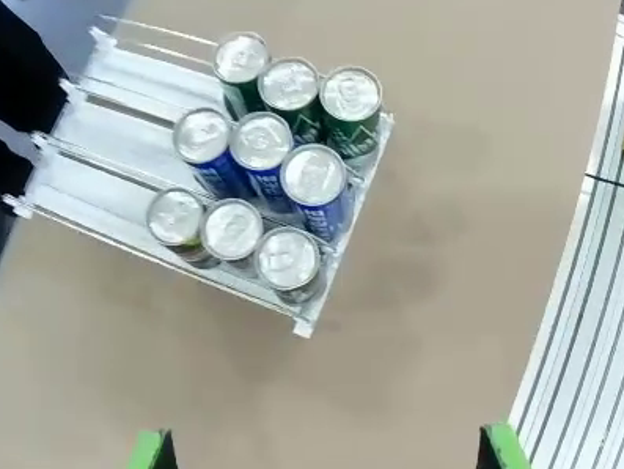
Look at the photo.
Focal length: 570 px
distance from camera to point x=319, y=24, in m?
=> around 0.637 m
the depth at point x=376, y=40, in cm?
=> around 62.8 cm
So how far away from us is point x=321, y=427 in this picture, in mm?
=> around 540 mm
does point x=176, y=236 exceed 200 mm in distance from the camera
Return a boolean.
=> true
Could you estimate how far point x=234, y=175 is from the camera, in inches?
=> around 19.4 in
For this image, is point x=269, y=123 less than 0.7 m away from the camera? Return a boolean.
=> true
